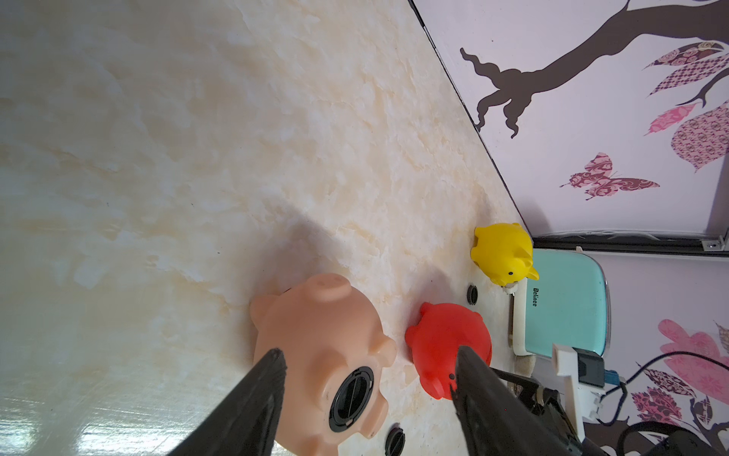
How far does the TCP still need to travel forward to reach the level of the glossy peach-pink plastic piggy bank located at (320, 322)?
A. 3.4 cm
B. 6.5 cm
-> B.
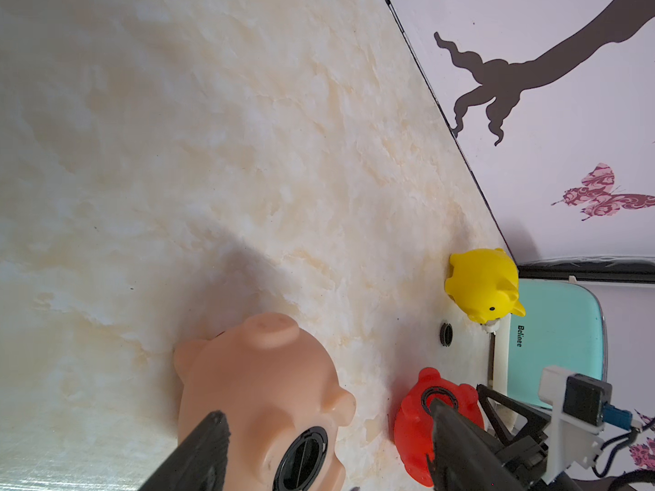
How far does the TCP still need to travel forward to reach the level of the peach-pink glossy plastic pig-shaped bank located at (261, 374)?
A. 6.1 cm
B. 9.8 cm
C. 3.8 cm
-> A.
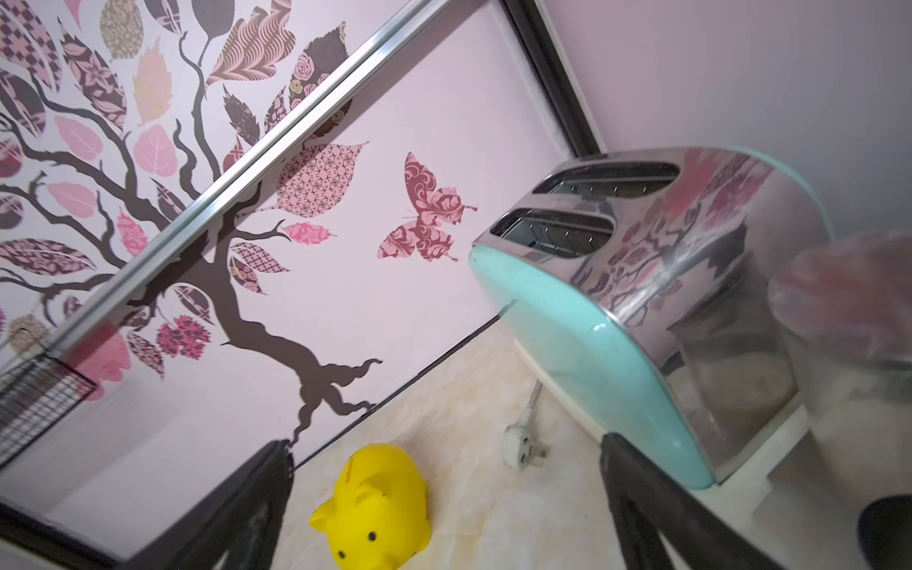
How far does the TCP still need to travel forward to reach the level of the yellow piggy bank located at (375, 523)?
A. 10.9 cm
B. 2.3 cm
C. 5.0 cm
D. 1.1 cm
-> A.
